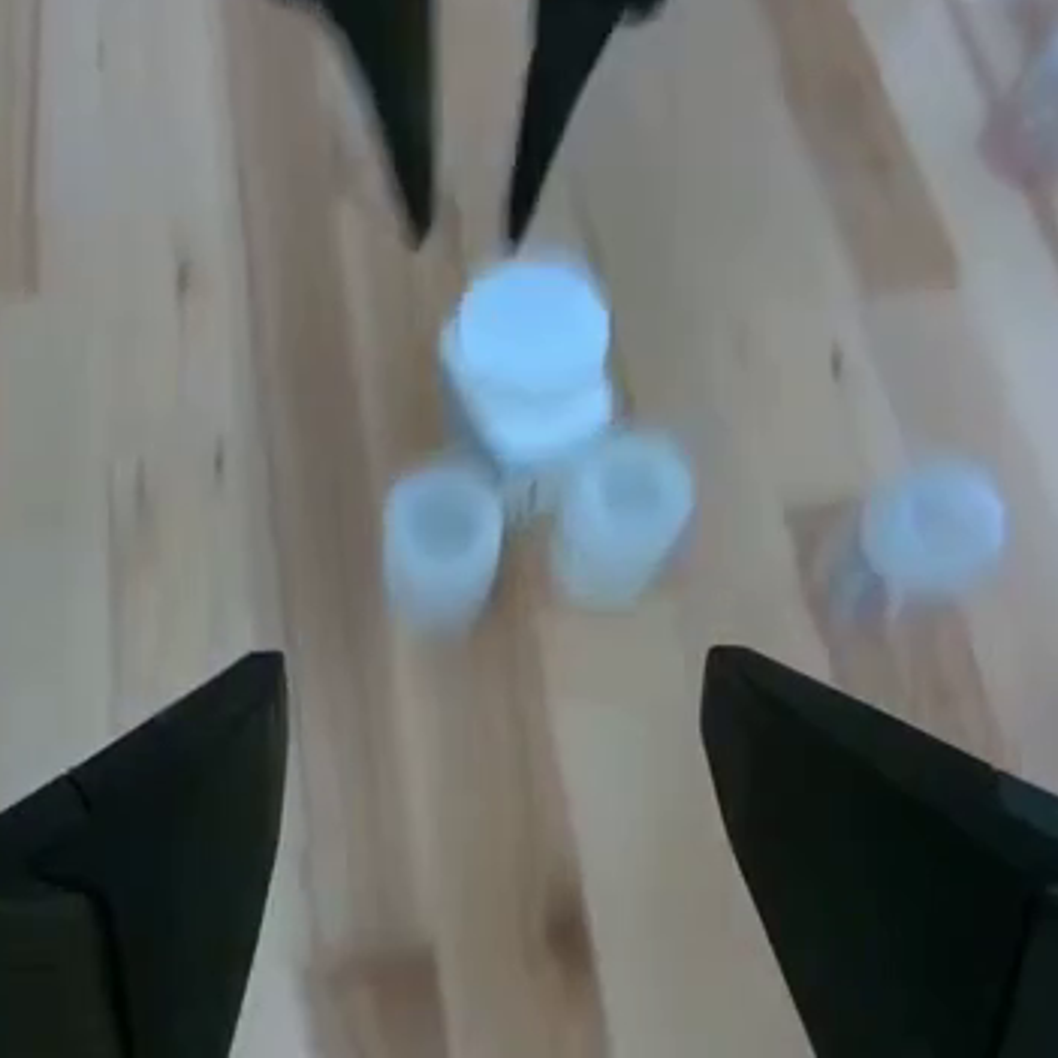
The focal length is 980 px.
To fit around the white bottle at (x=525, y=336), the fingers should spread 0.040 m.
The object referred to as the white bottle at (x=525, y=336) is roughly 0.061 m long.
